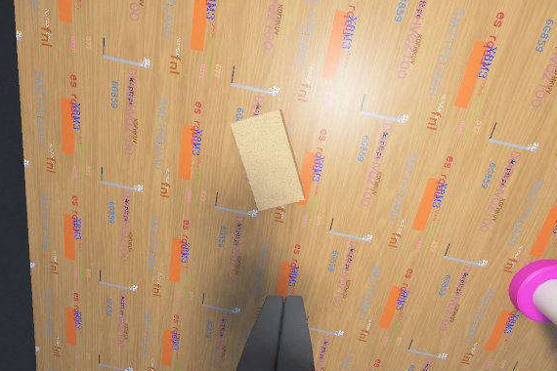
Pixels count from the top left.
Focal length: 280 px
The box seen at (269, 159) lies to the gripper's left.
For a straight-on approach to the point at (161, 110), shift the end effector 7 inches left and 1 inch up.
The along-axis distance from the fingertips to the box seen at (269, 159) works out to 10 inches.
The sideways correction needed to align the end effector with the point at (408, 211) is 6 inches right.
